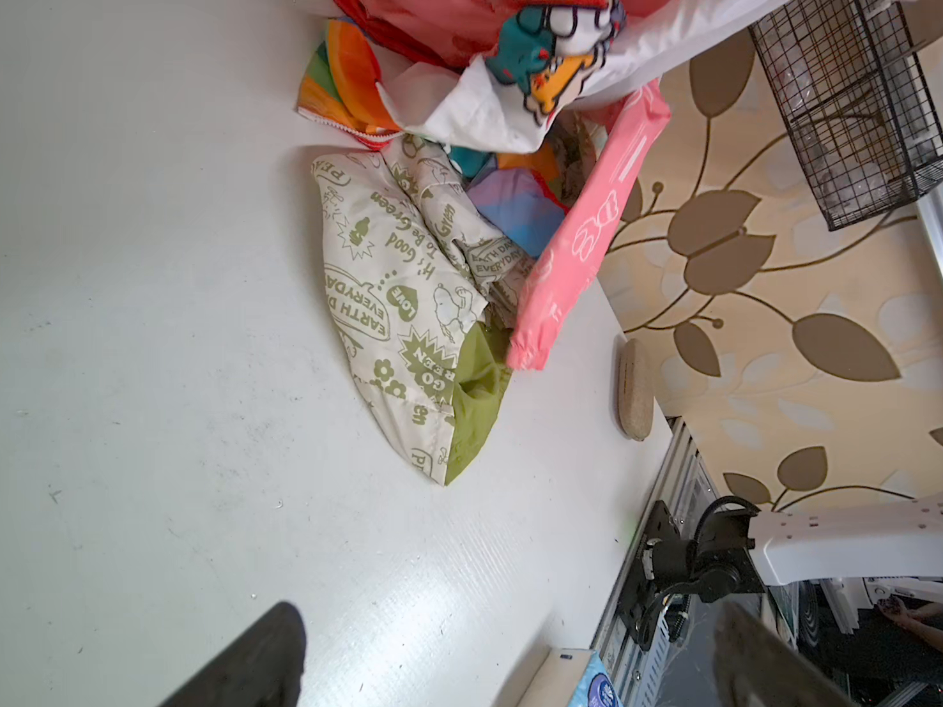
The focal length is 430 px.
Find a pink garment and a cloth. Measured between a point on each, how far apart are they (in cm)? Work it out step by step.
Pink garment: pixel (569, 262), depth: about 39.3 cm
Cloth: pixel (420, 264), depth: about 38.3 cm
Gap in the image plane: about 13.5 cm
Depth gap = 39.3 - 38.3 = 1.0 cm
Total distance = sqrt(gap in the image plane^2 + depth gap^2) = sqrt(13.5^2 + 1.0^2) = 13.5 cm
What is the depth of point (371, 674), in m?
0.31
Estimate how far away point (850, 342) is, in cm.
63.8
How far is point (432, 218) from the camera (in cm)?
40.8
